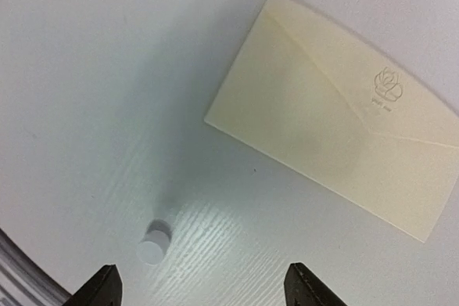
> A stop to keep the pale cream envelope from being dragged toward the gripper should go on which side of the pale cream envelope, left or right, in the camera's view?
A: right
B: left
B
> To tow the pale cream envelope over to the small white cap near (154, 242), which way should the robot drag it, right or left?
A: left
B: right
A
